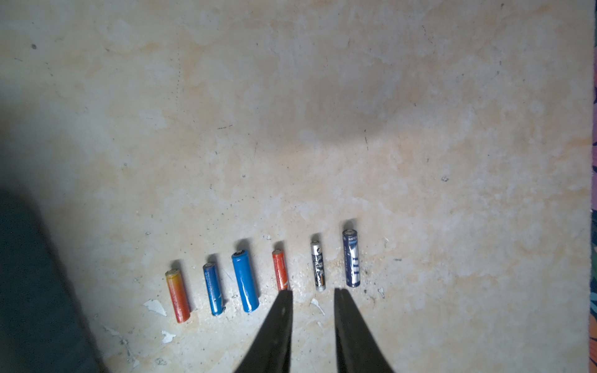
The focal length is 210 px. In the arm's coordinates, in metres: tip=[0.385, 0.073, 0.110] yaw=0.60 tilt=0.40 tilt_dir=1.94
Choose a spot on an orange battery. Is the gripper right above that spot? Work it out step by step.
Orange battery: at (173, 275)
Going straight down, the gripper lands at: (295, 233)
Offset right in the image ≈ -0.103 m
Offset up in the image ≈ -0.028 m
Image right, in the arm's axes = (cos(yaw), sin(yaw)) = (cos(0.60), sin(0.60)) = (0.825, 0.565)
Image up, in the arm's axes = (-sin(yaw), cos(yaw)) = (-0.565, 0.825)
Move = offset right × image right + offset up × image up = -0.103 × (0.825, 0.565) + (-0.028) × (-0.565, 0.825) = (-0.069, -0.081) m
New position = tip + move = (0.385, 0.073) + (-0.069, -0.081) = (0.316, -0.008) m
Distance to move = √((-0.069)² + (-0.081)²) = 0.106 m
Lined up (within 0.02 m)? 0.106 ≥ 0.02, so no
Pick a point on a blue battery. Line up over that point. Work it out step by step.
Blue battery: at (241, 263)
Going straight down, the gripper lands at: (295, 233)
Offset right in the image ≈ -0.045 m
Offset up in the image ≈ -0.019 m
Image right, in the arm's axes = (cos(yaw), sin(yaw)) = (cos(0.60), sin(0.60)) = (0.825, 0.565)
Image up, in the arm's axes = (-sin(yaw), cos(yaw)) = (-0.565, 0.825)
Move = offset right × image right + offset up × image up = -0.045 × (0.825, 0.565) + (-0.019) × (-0.565, 0.825) = (-0.026, -0.041) m
New position = tip + move = (0.385, 0.073) + (-0.026, -0.041) = (0.359, 0.032) m
Distance to move = √((-0.026)² + (-0.041)²) = 0.049 m
Lined up before moving (within 0.02 m)? 0.049 ≥ 0.02, so no
